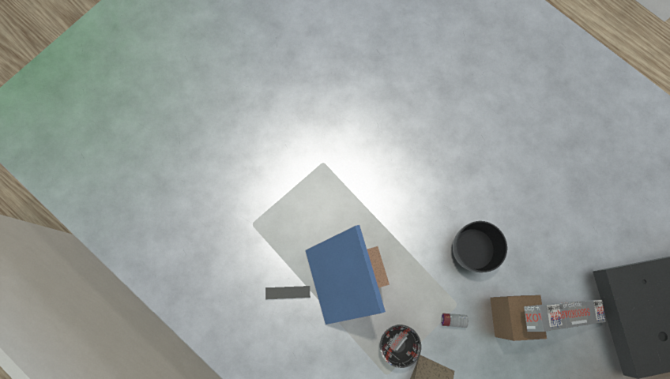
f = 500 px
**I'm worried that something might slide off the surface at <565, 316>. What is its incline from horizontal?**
35°.

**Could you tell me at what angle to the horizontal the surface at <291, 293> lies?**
0°.

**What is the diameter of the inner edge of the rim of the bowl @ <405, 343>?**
7.7 centimetres.

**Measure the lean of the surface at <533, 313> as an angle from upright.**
35°.

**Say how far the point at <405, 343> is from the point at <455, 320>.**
11.3 centimetres.

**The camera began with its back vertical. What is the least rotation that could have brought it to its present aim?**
77°.

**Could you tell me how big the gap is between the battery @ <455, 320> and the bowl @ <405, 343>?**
6.1 centimetres.

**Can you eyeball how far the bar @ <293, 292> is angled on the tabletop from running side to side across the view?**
2°.

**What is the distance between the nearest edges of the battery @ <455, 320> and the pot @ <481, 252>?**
9.0 centimetres.

